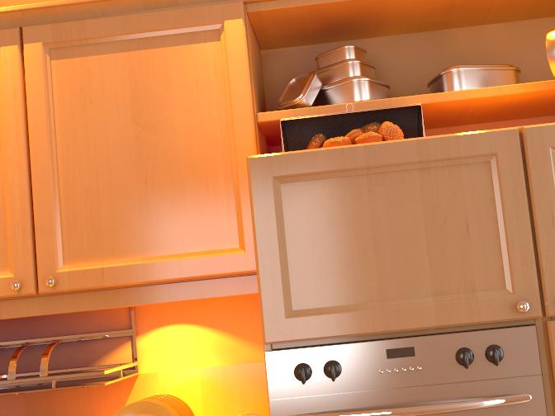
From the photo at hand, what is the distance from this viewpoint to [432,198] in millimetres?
1569

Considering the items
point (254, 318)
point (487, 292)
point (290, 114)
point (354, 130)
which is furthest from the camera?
point (254, 318)

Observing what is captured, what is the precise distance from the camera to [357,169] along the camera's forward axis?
5.21ft

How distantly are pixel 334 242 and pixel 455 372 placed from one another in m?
0.38

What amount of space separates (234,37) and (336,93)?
1.02 feet

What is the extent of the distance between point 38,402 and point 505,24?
5.91 feet

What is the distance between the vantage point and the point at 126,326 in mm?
2202

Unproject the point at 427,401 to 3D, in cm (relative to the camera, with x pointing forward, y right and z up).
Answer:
(151, 31, -41)

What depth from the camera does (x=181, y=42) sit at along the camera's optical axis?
1.96 m

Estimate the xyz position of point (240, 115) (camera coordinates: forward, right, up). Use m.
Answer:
(1.90, -0.09, 0.24)

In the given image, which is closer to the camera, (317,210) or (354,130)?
(317,210)

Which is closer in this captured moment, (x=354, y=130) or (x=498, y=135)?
(x=498, y=135)

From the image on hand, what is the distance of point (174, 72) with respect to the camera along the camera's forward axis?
1948mm

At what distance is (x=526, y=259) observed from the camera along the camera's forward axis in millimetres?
1520

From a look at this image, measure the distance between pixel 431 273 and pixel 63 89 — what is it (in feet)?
3.56

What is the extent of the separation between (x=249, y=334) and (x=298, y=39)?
2.92 ft

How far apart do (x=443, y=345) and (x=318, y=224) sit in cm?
37

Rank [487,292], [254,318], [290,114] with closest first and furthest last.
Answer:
[487,292] → [290,114] → [254,318]

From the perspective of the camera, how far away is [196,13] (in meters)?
1.95

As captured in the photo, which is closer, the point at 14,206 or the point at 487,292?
the point at 487,292

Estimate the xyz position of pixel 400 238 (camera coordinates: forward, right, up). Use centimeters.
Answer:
(156, 26, -6)

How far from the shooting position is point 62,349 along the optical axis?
2214mm

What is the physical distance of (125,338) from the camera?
86.5 inches
